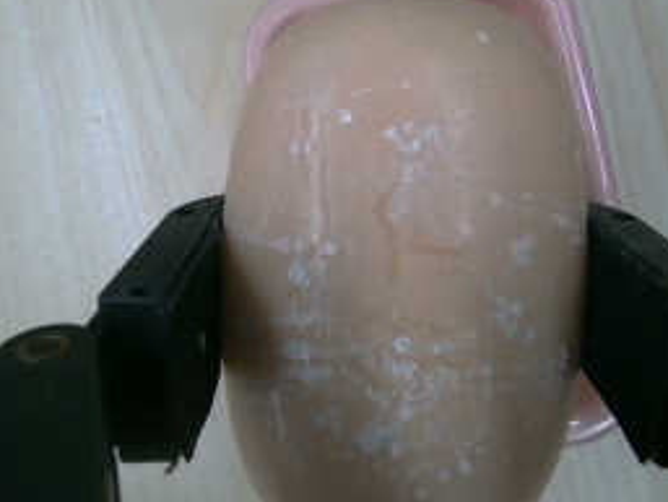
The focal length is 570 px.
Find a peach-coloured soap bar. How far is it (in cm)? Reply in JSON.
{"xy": [404, 253], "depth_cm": 6.9}
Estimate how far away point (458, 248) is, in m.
0.070
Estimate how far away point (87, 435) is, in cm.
5.1
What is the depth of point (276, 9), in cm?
14.0
